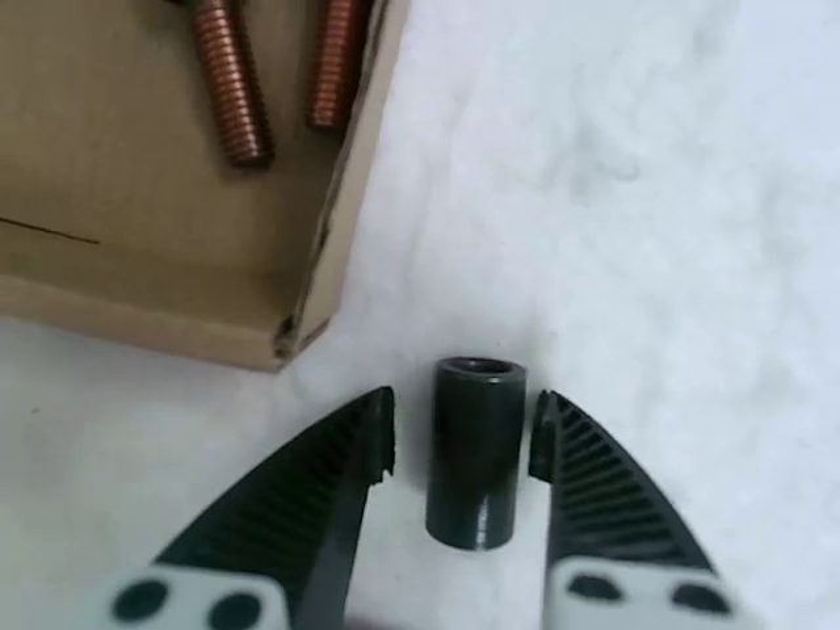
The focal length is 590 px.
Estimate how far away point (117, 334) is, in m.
0.09
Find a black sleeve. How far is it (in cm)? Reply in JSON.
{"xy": [475, 453], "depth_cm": 11.4}
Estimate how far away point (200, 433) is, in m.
0.13
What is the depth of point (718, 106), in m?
0.12
